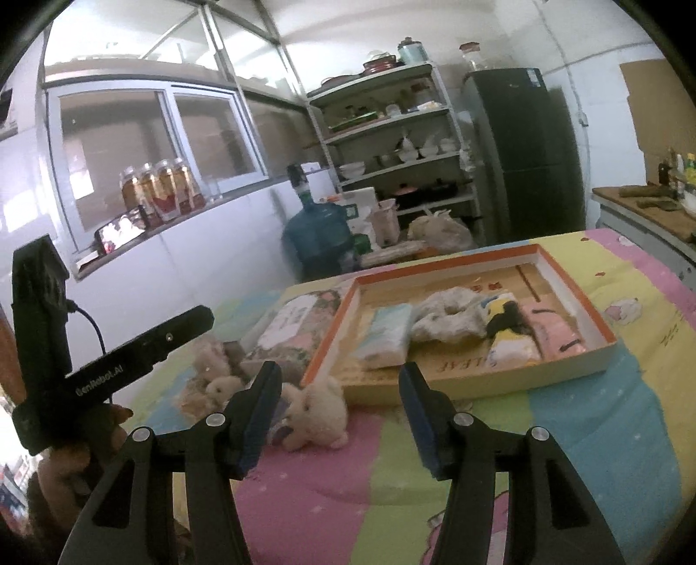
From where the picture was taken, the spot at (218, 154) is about 93 cm away.
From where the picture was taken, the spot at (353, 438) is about 21 cm away.
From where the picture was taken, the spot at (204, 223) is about 71 cm away.
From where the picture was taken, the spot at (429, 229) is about 111 cm away.
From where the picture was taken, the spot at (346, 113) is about 187 cm away.
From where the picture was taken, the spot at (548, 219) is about 146 cm away.
